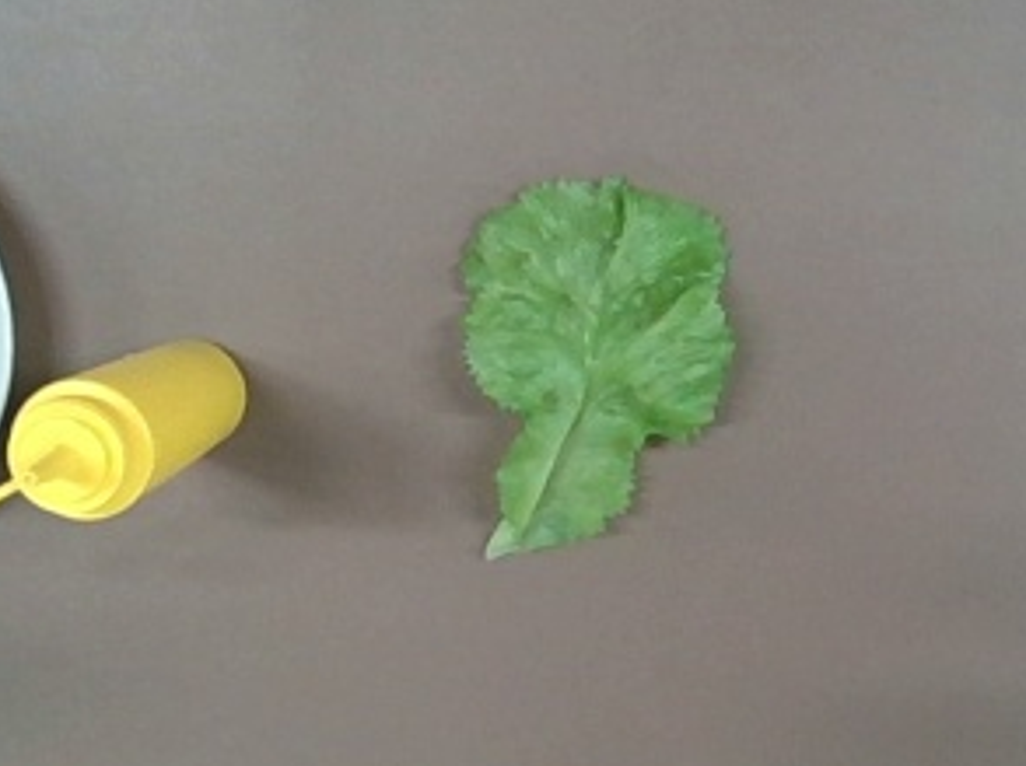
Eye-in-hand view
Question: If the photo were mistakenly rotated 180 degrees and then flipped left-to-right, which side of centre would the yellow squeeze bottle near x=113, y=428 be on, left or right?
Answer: Left

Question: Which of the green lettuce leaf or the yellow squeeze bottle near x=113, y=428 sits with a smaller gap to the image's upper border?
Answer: The green lettuce leaf

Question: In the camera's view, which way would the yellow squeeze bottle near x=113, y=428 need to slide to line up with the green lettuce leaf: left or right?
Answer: Right

